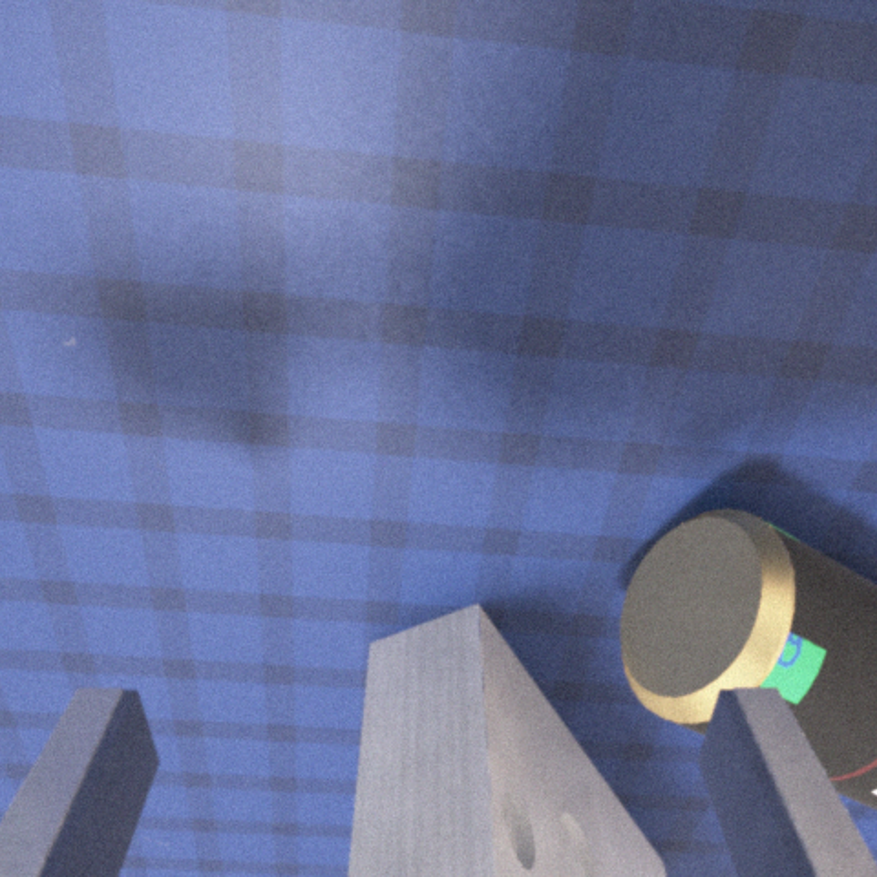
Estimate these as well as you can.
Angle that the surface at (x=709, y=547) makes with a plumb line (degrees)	0
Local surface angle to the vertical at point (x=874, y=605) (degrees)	10
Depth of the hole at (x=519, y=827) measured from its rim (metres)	0.005
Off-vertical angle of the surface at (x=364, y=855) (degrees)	0
